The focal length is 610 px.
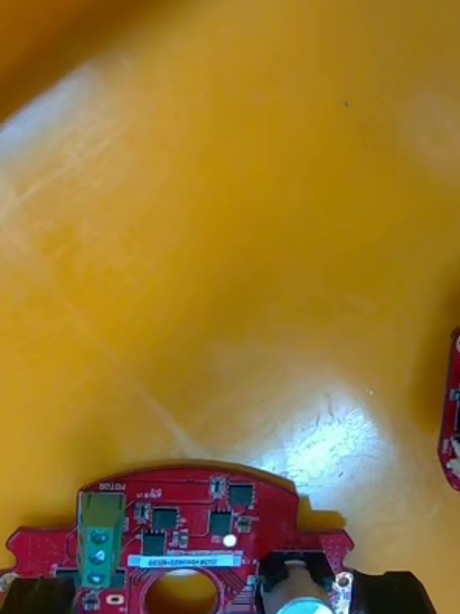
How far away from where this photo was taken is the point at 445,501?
0.523 ft

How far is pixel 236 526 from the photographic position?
151 millimetres

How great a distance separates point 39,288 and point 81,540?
0.199ft

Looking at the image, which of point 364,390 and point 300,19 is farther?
point 364,390

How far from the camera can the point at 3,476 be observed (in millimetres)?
143

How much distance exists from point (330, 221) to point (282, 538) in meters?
0.082

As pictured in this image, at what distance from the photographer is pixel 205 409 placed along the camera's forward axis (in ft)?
0.464

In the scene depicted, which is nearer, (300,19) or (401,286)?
(300,19)

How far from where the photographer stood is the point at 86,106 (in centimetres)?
11.3

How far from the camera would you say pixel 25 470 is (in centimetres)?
14.3

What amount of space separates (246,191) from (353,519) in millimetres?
91

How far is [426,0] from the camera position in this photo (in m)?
0.113

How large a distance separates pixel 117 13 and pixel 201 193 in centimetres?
3.6

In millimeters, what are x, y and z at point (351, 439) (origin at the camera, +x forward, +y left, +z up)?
(149, -30, -32)

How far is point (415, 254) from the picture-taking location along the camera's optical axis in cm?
13.2

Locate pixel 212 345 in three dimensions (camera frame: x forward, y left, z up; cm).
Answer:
(13.5, 0.4, -0.9)

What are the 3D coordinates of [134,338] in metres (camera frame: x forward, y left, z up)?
(0.132, 0.021, -0.007)

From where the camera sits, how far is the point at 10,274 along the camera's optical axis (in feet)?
0.407

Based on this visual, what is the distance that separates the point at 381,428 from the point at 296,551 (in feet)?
0.128

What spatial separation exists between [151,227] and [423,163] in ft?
0.186
